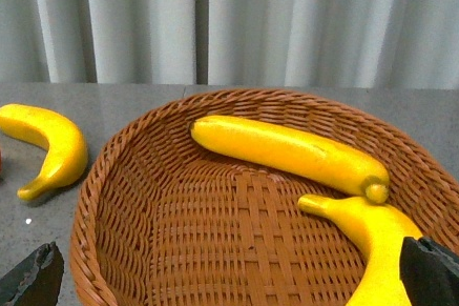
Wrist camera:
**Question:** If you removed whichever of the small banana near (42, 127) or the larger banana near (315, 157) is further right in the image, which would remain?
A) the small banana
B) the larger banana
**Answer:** A) the small banana

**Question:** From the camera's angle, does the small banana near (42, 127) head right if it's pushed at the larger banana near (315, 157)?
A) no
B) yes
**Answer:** B) yes

